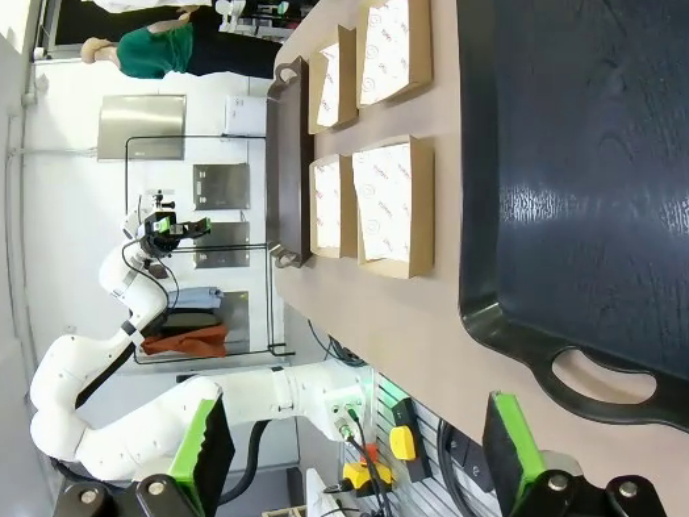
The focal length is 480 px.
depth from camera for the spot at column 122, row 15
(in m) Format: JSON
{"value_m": 3.450}
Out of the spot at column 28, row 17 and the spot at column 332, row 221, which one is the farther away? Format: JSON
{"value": "spot at column 28, row 17"}
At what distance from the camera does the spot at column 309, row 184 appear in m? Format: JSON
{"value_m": 0.830}
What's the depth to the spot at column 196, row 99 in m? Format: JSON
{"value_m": 3.807}
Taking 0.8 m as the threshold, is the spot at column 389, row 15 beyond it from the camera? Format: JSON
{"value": false}
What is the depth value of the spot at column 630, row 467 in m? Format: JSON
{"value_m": 0.245}
